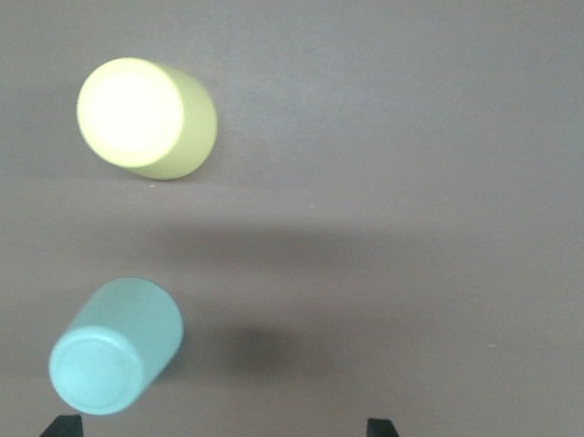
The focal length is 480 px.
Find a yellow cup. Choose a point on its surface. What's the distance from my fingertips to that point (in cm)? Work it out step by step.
Where the fingertips would meet: pixel (229, 430), depth ≈ 16.4 cm
Yellow cup: pixel (147, 116), depth ≈ 25.1 cm
Ahead = object depth − fingertip depth = 25.1 − 16.4 = 8.7 cm
Right of the fingertips ≈ -4.9 cm
Down from the fingertips ≈ -13.3 cm
Straight-line distance = √(ahead² + right² + down²) = √(8.7² + (-4.9)² + (-13.3)²) = 16.6 cm
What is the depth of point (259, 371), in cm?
36.6
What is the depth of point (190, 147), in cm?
28.7
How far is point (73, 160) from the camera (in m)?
0.337
